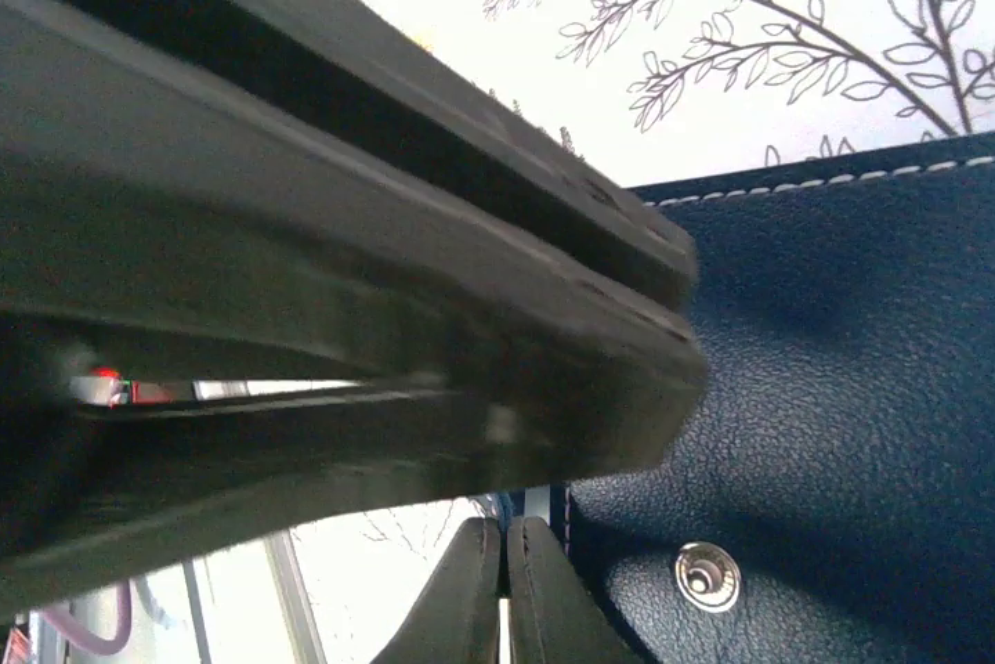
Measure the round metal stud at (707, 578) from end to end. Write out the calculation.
True span ≈ 1.0 cm
Endpoints: (707, 544), (707, 612)
Apparent span = 612 − 544 = 68 px
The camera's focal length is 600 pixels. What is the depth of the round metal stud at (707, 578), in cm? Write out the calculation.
Depth = focal length × true span / apparent span = 600 × 1.0 / 68 = 8.8 cm
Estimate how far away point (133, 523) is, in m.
0.053
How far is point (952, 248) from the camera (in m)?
0.072
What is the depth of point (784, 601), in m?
0.083
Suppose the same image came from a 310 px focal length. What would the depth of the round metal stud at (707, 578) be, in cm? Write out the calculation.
Depth = focal length × true span / apparent span = 310 × 1.0 / 68 = 4.6 cm
